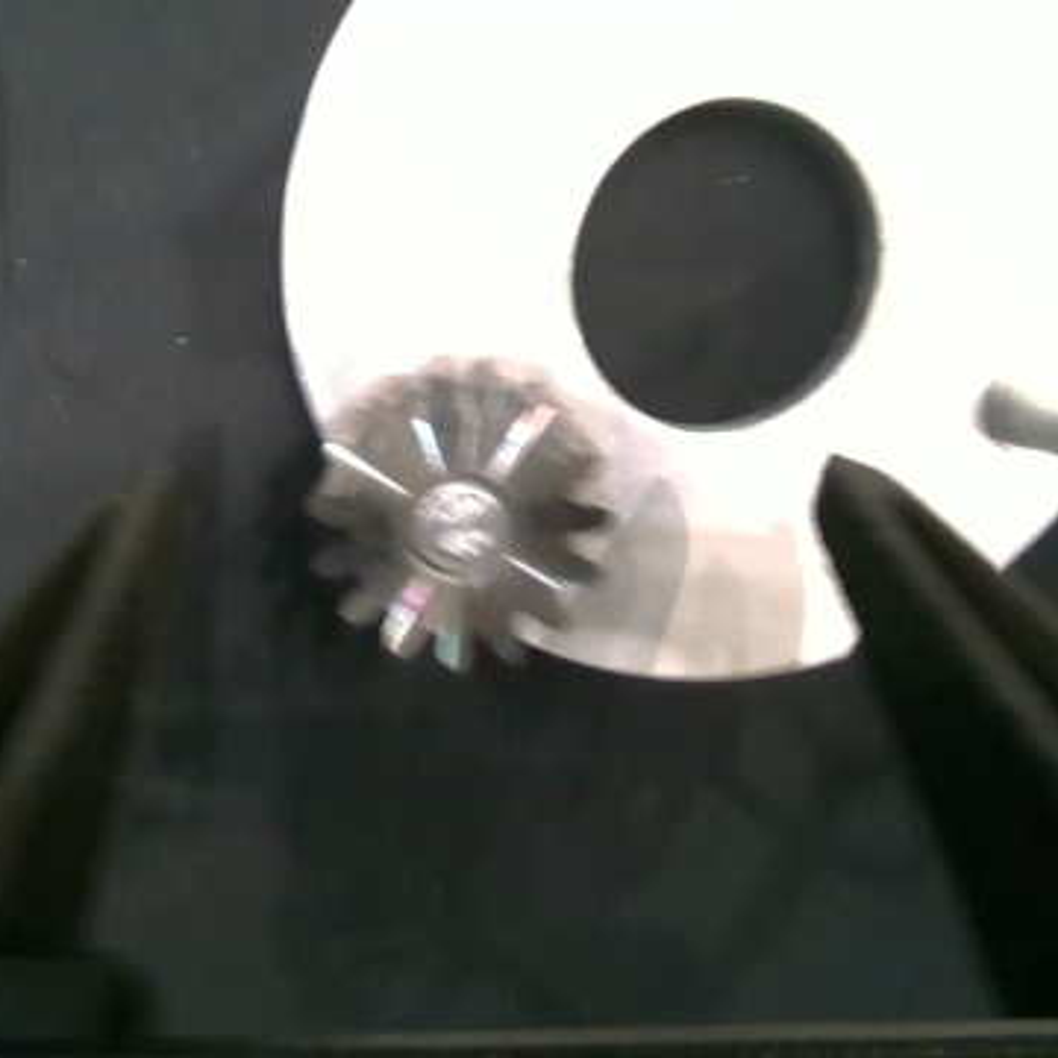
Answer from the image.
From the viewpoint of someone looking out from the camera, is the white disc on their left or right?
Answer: Right.
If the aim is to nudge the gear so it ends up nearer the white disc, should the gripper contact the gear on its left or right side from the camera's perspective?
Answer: Left.
